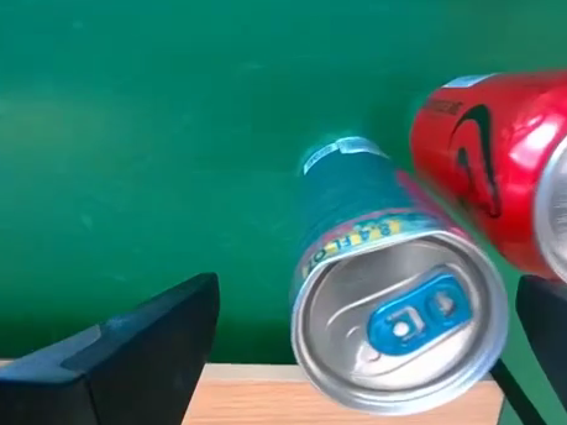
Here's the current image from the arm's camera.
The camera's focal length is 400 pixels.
**Seen from the camera, does reaching the teal can seen at column 398, row 323 from its left put the hand between the red can seen at column 552, row 180 and the teal can seen at column 398, row 323?**
no

**If the red can seen at column 552, row 180 were reflected across the gripper in the camera view, which side of the gripper would it end up on, right or left?**
left

